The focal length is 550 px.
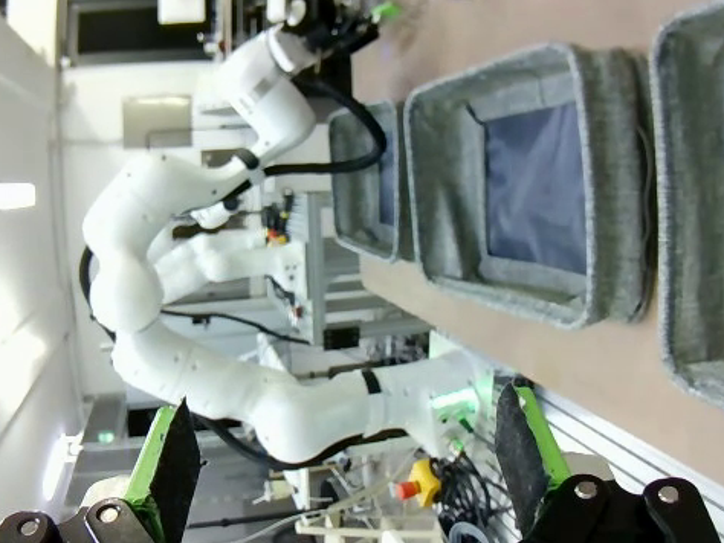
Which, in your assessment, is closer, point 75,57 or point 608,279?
point 608,279

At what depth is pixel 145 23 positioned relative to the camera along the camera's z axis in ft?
17.770

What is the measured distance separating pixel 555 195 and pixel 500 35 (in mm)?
202

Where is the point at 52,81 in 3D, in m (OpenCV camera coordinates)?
(-3.173, -1.982, 4.944)

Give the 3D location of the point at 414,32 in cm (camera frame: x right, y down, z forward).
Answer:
(8.2, -35.2, 77.5)

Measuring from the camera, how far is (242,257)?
2207mm

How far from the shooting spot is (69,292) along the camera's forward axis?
16.777 ft

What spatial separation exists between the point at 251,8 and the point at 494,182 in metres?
5.023

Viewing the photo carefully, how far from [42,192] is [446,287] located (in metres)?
5.029

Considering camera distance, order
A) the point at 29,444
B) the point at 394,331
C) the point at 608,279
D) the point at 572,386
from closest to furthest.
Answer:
the point at 608,279 < the point at 572,386 < the point at 394,331 < the point at 29,444

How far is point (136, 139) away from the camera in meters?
5.484

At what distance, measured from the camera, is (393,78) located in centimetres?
87.2

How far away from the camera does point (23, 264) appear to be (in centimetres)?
384.5

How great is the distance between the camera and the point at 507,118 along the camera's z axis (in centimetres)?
57.5

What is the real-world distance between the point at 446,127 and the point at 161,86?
5.664 meters

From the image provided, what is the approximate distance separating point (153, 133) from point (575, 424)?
5678 mm

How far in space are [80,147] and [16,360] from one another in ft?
9.055

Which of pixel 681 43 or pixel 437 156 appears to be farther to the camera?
pixel 437 156

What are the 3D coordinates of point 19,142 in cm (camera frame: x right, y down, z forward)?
(-276.8, -105.4, 386.7)

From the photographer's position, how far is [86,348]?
5.188 m

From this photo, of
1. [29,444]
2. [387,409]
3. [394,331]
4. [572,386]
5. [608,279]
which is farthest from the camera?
[29,444]

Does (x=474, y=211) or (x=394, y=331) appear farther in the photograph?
(x=394, y=331)

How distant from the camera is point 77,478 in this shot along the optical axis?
4.348 metres
